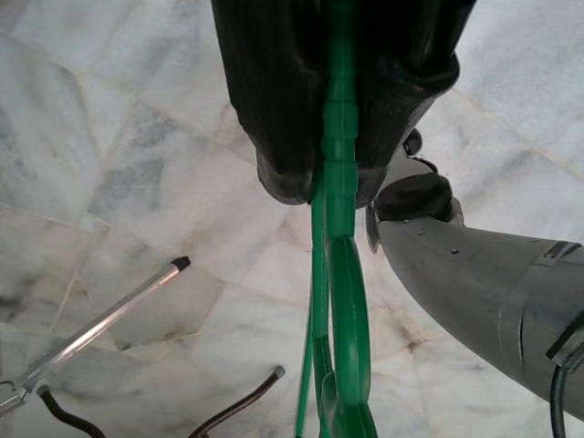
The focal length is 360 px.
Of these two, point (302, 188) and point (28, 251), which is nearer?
point (302, 188)

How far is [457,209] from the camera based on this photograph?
308 mm

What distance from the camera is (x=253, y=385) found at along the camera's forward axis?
935 mm

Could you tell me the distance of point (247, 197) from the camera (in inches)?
29.20

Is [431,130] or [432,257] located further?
[431,130]

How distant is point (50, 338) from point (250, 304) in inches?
19.43

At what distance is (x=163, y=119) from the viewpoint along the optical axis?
67.6 centimetres

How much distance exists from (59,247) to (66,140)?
0.244 metres

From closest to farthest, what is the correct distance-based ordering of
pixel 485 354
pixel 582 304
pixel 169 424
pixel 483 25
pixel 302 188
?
pixel 302 188 → pixel 582 304 → pixel 485 354 → pixel 483 25 → pixel 169 424

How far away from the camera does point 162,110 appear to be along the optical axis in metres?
0.670

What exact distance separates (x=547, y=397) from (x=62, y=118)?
794 mm

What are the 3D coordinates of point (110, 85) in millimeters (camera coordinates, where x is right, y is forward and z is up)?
(-328, 649, 251)

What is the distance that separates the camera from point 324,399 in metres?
0.073

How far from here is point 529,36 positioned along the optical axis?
25.43 inches

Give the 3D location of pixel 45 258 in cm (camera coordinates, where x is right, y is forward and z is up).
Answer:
(-54.9, 79.5, -7.8)

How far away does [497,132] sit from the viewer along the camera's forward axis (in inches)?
27.96

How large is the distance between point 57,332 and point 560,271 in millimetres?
1001

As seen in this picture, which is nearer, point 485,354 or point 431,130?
point 485,354

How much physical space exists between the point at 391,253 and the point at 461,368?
2.699ft

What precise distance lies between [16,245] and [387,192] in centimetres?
82.8

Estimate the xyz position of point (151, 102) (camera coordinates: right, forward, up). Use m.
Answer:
(-0.258, 0.664, 0.224)

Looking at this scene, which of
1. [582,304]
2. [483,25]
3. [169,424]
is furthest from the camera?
[169,424]

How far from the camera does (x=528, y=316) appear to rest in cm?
17.7
